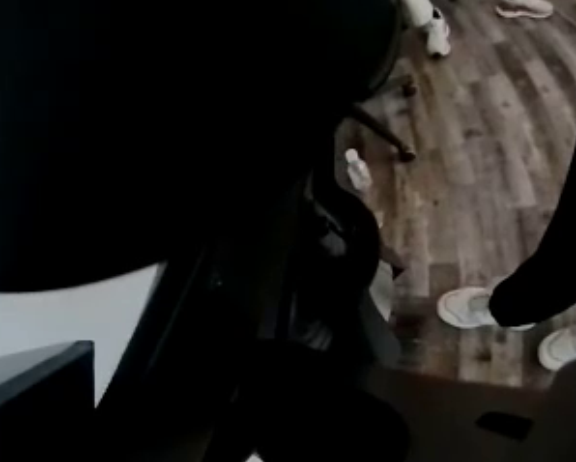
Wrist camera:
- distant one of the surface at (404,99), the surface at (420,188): surface at (404,99)
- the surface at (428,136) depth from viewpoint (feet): 4.2
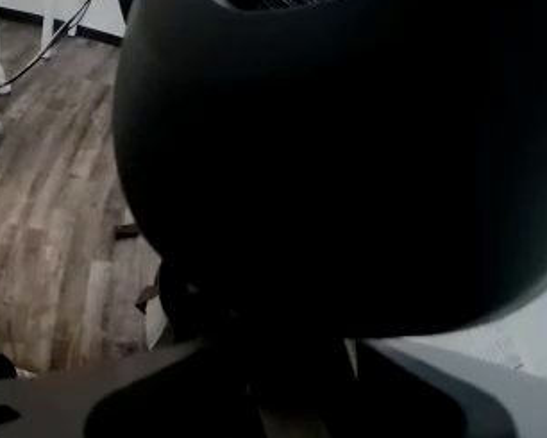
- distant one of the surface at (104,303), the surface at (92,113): surface at (92,113)
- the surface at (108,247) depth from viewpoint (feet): 3.6
